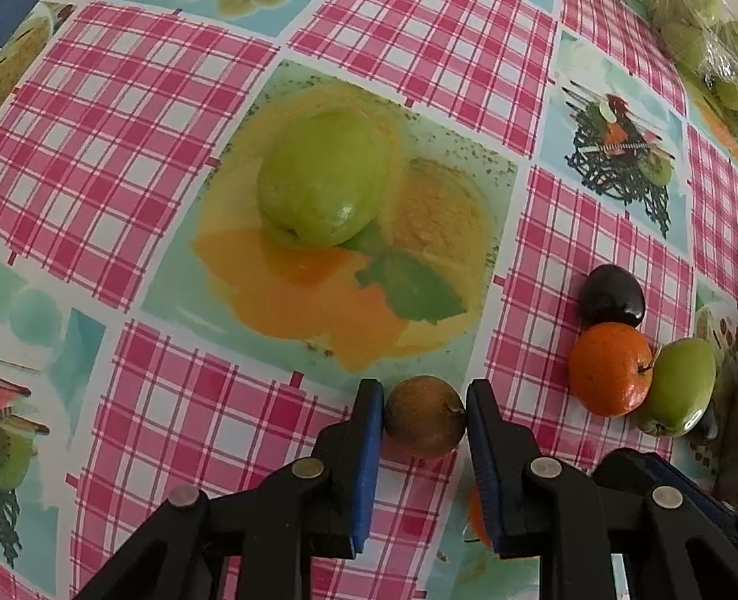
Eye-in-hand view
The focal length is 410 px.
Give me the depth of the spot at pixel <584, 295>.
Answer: 0.147 m
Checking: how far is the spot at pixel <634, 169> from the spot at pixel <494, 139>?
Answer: 0.094 m
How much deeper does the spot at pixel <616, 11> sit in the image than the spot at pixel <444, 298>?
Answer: 0.082 m
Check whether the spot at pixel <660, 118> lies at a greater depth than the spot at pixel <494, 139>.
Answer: Yep
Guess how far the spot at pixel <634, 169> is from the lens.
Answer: 0.182 m
